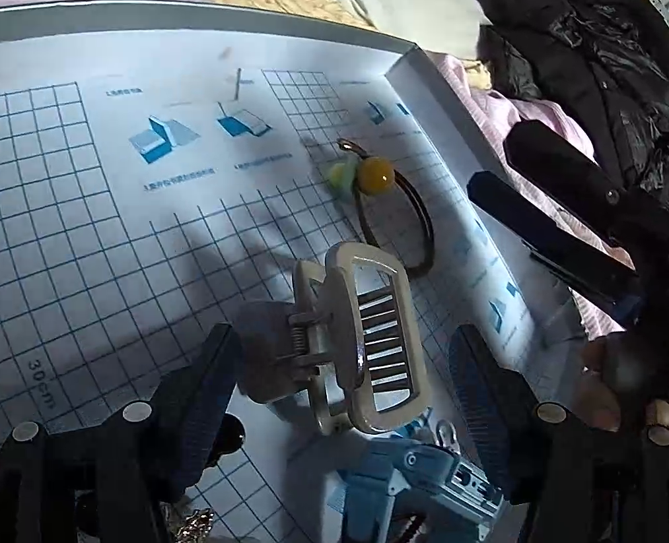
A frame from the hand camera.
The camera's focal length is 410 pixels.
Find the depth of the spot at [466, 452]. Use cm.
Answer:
16.8 cm
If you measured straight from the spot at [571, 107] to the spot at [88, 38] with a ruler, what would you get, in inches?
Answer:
25.3 in
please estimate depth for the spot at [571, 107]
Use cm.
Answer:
52.0 cm
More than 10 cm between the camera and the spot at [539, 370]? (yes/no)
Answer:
yes
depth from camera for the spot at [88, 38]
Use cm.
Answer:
11.2 cm
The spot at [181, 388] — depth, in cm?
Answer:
8.5 cm
